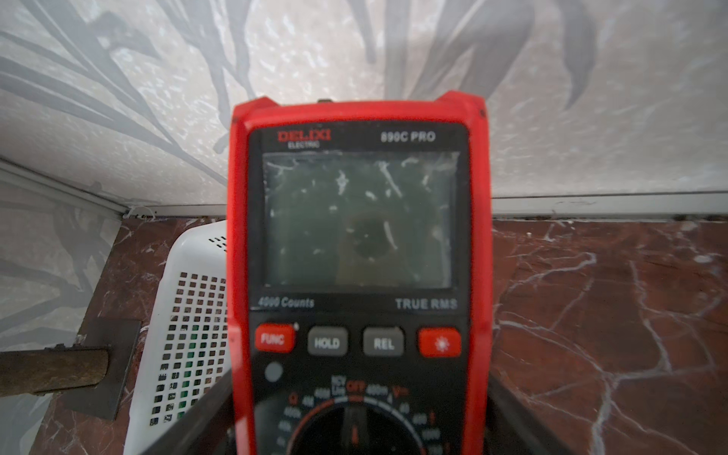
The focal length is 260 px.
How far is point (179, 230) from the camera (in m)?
0.507
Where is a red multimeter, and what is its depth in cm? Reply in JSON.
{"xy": [360, 267], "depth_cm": 7.5}
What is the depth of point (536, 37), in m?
0.169
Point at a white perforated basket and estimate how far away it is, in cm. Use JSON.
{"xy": [185, 359], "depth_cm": 30.8}
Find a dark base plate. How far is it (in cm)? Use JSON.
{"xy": [115, 334], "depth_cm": 47.5}
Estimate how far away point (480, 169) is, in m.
0.072
